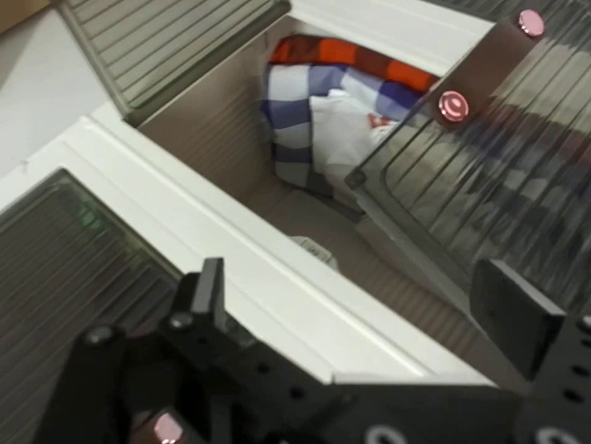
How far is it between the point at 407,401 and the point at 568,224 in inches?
13.25

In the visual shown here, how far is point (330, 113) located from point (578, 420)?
451 mm

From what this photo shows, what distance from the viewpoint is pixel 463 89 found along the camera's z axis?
35.7 cm

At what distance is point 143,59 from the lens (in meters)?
0.350

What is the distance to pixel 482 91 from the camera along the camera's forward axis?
36.0 cm

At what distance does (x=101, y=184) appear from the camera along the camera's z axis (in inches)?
13.07

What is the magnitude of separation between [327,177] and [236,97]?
154mm

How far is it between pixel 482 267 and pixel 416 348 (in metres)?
0.096

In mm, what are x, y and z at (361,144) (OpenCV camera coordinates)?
(72, -85, 505)

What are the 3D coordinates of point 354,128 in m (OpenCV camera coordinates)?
(0.063, -0.102, 0.499)

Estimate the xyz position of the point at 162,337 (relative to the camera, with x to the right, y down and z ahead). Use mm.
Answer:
(-33, 28, 109)

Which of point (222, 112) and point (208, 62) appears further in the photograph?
point (222, 112)

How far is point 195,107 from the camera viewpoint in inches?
18.43

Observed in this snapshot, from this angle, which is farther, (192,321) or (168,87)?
(168,87)

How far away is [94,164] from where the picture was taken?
342 millimetres

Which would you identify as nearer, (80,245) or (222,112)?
(80,245)

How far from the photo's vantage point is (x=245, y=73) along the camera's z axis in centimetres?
50.7

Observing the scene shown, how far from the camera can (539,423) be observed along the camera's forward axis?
78 mm

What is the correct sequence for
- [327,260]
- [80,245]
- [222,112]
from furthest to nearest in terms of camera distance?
[222,112] > [80,245] > [327,260]

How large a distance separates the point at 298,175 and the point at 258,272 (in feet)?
1.180

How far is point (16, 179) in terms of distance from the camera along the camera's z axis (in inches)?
13.86

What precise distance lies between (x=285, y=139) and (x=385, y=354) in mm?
361

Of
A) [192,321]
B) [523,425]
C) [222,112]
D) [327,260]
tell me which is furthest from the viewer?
[222,112]
